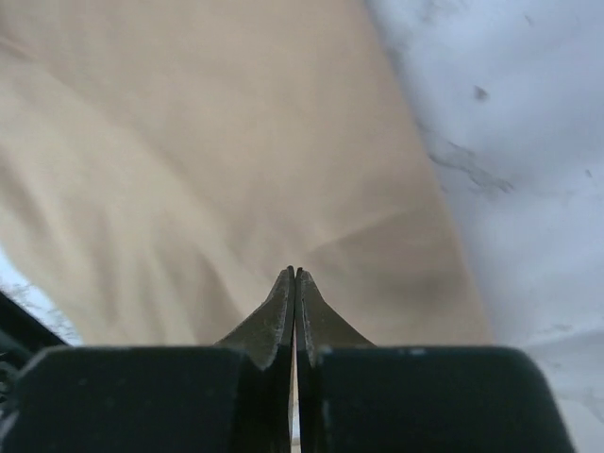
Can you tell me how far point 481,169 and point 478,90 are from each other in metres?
0.034

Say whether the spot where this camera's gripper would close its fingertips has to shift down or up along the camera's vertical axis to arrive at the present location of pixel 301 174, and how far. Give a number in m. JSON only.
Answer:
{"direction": "up", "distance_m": 0.045}

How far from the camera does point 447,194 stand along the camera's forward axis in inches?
6.58

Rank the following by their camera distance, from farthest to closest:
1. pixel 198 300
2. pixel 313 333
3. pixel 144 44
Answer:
pixel 198 300, pixel 144 44, pixel 313 333

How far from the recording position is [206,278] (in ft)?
0.711

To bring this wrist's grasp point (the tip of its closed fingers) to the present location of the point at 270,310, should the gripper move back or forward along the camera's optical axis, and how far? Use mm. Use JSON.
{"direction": "back", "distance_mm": 49}

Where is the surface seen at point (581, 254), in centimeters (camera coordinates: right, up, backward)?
(13.4, -1.3, -17.4)

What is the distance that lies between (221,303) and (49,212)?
110 millimetres

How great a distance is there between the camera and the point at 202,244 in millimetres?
203

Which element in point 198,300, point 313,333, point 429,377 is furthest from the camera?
point 198,300

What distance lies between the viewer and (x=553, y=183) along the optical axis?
0.157 m

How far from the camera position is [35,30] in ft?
0.502

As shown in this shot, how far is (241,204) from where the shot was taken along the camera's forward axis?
18.5cm

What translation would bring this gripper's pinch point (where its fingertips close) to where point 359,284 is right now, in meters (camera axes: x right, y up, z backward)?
(0.034, -0.011, -0.054)

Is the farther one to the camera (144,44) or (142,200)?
(142,200)

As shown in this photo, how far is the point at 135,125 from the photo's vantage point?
17.0cm

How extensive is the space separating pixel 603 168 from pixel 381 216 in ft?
0.303

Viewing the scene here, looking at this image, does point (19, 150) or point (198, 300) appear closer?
point (19, 150)

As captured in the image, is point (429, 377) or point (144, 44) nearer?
point (429, 377)

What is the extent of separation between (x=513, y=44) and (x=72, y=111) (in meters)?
0.189

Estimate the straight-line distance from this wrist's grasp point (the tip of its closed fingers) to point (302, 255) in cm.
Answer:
4.9

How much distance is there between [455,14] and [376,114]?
0.143 feet

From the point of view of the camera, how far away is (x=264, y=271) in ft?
0.679

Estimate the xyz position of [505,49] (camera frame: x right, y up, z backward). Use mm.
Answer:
(75, 65, -133)

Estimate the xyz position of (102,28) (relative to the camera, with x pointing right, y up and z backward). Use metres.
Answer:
(-0.080, 0.080, -0.148)

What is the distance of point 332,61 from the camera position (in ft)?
0.468

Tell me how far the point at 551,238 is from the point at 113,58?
21.1 centimetres
